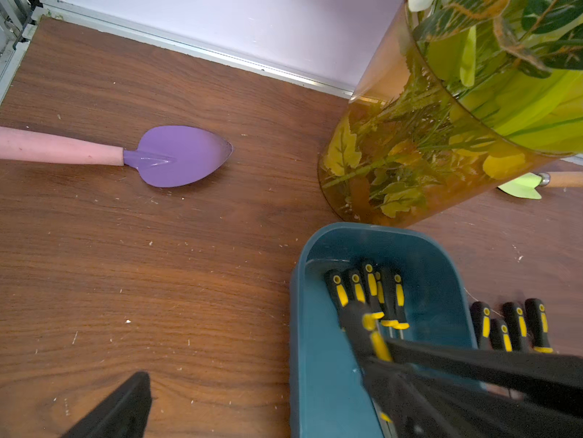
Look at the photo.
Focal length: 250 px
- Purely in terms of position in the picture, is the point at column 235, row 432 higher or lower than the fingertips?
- In the picture, the point at column 235, row 432 appears lower than the fingertips.
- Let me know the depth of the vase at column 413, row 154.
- It's 19.8 centimetres away.
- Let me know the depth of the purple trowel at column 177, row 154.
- It's 27.9 centimetres away.
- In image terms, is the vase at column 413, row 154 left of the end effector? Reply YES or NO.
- NO.
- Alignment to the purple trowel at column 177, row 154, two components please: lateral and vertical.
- Go 10.1 centimetres left and 4.0 centimetres up.
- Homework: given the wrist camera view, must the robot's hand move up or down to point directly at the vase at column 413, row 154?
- Shift up, then it points at the vase at column 413, row 154.
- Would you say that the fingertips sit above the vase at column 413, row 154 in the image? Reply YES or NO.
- NO.
